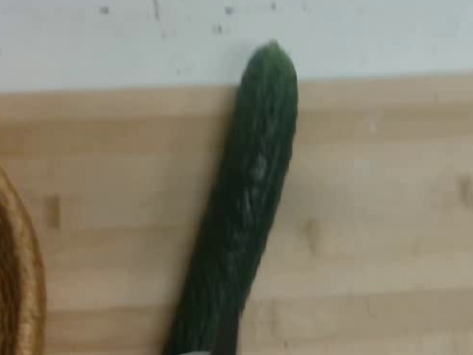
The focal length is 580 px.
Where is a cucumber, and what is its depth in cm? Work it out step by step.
Location: (245, 197)
Opposite edges: (207, 206), (271, 224)
Apparent span = sqrt((271 - 207)^2 + (224 - 206)^2) = 66 px
Actual span ≈ 3.7 cm
Distance from the camera = focal length * actual span / apparent span = 580 * 3.7 / 66 = 32.5 cm
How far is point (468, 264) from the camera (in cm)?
34.8
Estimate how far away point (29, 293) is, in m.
0.252
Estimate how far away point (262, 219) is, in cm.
32.2
